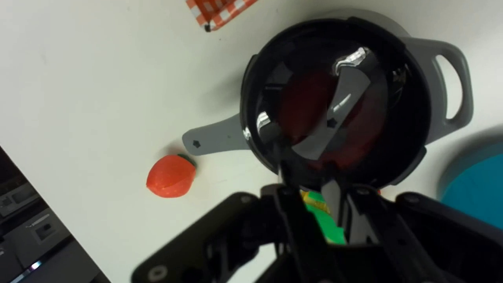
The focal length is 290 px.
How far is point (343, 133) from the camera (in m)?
0.172
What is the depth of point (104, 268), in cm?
57.4
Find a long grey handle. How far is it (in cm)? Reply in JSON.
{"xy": [215, 138], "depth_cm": 23.2}
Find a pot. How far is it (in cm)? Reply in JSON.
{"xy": [343, 106], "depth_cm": 16.5}
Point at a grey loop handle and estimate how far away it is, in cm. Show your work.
Pixel: (425, 49)
Edges: (431, 40), (453, 131)
Size in pixels = √((453 - 431)² + (131 - 40)²) = 94 px
True size ≈ 4.7 cm
Depth = focal length × true size / size in pixels = 290 × 4.7 / 94 = 14.5 cm
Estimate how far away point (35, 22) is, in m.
0.353
